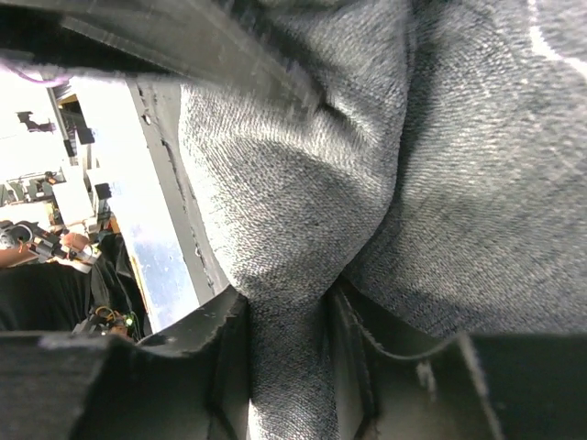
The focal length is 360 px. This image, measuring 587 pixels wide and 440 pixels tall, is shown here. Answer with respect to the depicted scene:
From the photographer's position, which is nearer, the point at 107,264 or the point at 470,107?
the point at 470,107

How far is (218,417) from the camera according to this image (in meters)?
0.067

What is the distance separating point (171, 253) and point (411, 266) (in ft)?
1.018

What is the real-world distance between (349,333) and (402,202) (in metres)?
0.050

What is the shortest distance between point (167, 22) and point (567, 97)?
0.078 m

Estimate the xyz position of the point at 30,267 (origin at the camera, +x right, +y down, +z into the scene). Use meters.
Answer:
(-0.708, 0.115, 0.943)

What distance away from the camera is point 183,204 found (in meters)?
0.293

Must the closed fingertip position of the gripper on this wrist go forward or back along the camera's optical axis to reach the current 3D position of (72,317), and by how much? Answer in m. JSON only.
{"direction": "forward", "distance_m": 0.807}

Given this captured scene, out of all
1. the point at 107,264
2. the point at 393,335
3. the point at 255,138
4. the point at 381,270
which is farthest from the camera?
the point at 107,264

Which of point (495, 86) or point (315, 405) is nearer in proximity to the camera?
point (495, 86)

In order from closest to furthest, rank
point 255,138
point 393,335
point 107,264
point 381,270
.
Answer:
point 393,335, point 255,138, point 381,270, point 107,264

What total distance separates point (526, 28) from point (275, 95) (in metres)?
0.053

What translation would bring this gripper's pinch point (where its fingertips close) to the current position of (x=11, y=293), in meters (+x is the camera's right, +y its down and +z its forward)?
(-0.719, 0.157, 0.746)

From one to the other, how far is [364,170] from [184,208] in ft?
0.752

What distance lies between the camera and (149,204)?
16.01 inches

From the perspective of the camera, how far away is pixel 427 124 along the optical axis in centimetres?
9.7

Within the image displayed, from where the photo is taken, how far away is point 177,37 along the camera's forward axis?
2.56 inches

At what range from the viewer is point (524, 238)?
8.5cm

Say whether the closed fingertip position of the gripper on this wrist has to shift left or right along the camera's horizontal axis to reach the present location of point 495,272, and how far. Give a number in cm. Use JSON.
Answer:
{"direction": "right", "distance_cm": 5.4}

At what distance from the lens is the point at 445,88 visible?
90 millimetres

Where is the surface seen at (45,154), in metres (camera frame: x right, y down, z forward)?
(-1.648, -0.455, 2.323)

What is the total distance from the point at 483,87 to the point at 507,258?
4.2 centimetres

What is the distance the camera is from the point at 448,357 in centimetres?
3.5

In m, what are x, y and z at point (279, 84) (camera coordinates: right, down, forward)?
(-0.004, -0.028, 0.073)

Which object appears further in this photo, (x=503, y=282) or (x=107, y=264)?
(x=107, y=264)

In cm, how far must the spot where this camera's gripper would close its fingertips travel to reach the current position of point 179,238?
21.0

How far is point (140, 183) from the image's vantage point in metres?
0.413
